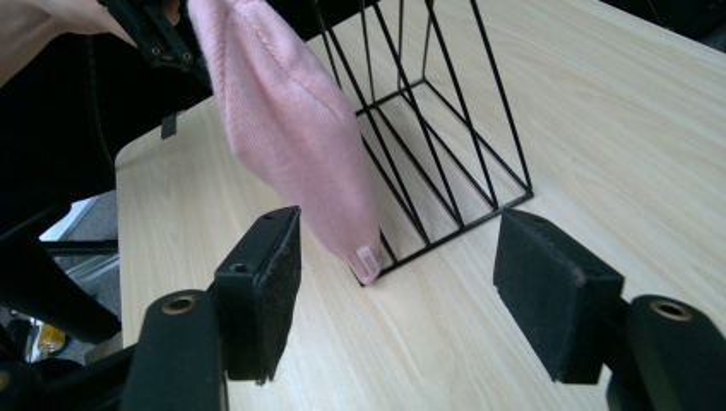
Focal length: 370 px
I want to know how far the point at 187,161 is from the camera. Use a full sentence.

The camera sees the point at 187,161 at a depth of 45.7 centimeters.

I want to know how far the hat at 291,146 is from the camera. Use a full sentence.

The camera sees the hat at 291,146 at a depth of 21.2 centimeters.

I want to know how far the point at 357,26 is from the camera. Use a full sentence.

The camera sees the point at 357,26 at a depth of 51.5 centimeters.

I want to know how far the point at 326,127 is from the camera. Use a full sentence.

The camera sees the point at 326,127 at a depth of 21.4 centimeters.

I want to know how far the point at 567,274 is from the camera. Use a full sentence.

The camera sees the point at 567,274 at a depth of 7.1 centimeters.

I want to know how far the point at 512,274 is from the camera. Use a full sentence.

The camera sees the point at 512,274 at a depth of 9.4 centimeters.

